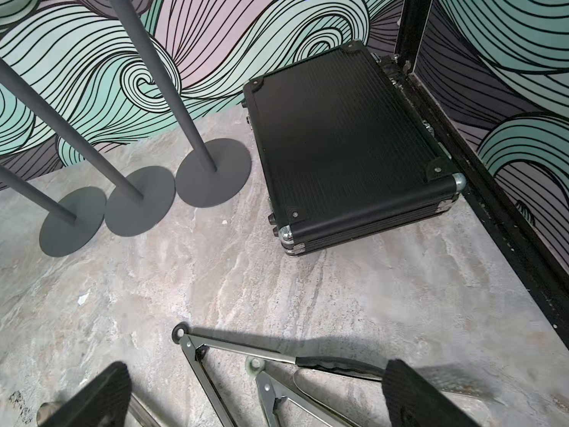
**Question:** Is the black case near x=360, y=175 beyond where the jaws end up after a 53 centimeters advance along their pointing direction? Write 1 for yes and 0 for no.
**Answer:** 0

**Question:** In the image from the wrist camera, what shift lines the gripper up on the black case in cm? Roughly is fine.
**Answer:** 13 to the right, 0 up

